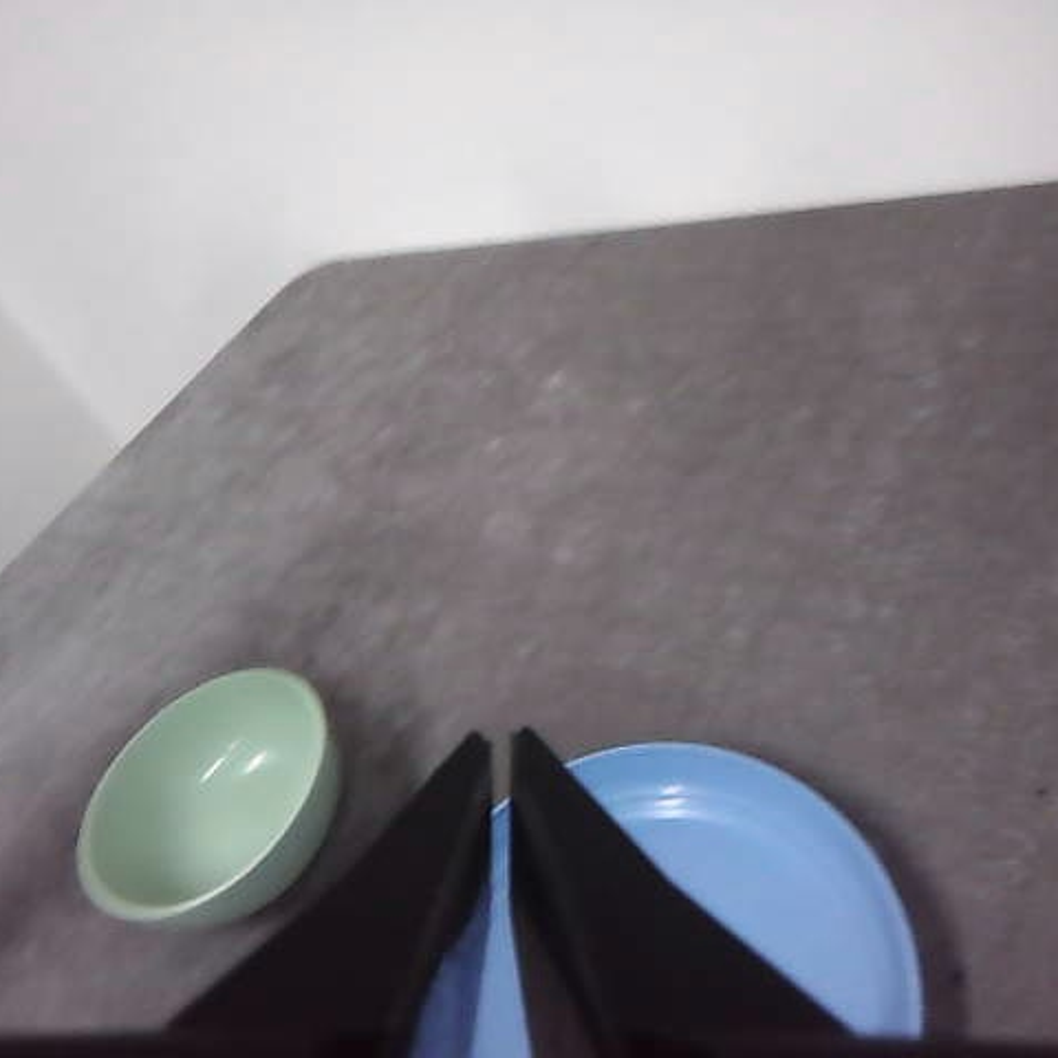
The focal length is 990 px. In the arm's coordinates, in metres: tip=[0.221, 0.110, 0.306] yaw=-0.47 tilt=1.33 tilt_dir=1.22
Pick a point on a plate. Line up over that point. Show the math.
Plate: at (746, 882)
Where the gripper would land: below the picture
Error right in the picture: about -0.017 m
Error up in the picture: about 0.155 m
Picture right, in the arm's axes = (cos(yaw), sin(yaw)) = (cos(-0.47), sin(-0.47)) = (0.892, -0.453)
Picture up, in the arm's axes = (-sin(yaw), cos(yaw)) = (0.453, 0.892)
Move = error right * picture right + error up * picture up = -0.017 * (0.892, -0.453) + 0.155 * (0.453, 0.892) = (0.055, 0.146) m
Target = tip + move = (0.221, 0.110) + (0.055, 0.146) = (0.276, 0.256) m
Distance to move = sqrt(0.055^2 + 0.146^2) = 0.156 m
Lined up already (within 0.02 m)? 0.156 >= 0.02, so no
